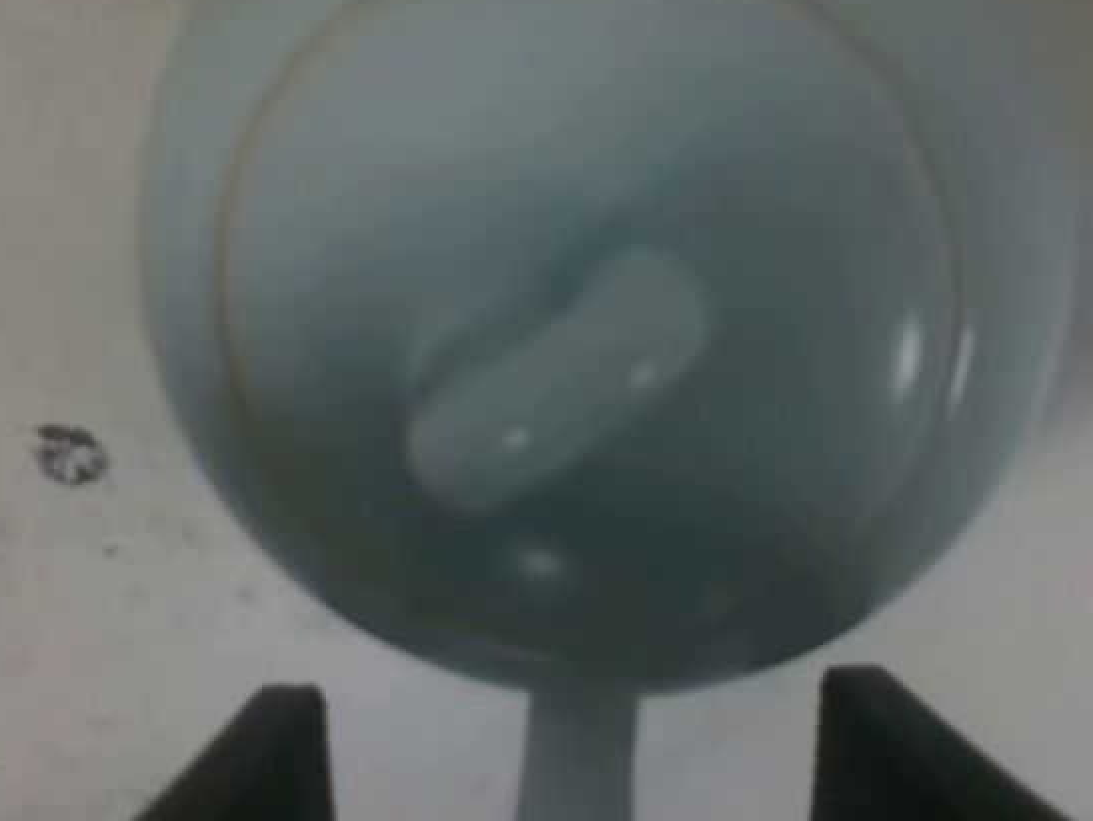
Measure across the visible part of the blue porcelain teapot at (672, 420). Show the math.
Actual size ≈ 10.9 cm
Opposite edges: (183, 420), (1027, 420)
Size in the image = 1027 - 183 = 844 px
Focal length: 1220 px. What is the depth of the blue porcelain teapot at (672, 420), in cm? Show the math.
Depth = focal length * actual size / size in the image = 1220 * 10.9 / 844 = 15.8 cm
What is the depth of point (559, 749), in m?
0.18
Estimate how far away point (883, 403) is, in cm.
15.2
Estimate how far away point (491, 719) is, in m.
0.18
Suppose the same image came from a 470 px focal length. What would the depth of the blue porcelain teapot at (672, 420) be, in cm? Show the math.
Depth = focal length * actual size / size in the image = 470 * 10.9 / 844 = 6.1 cm
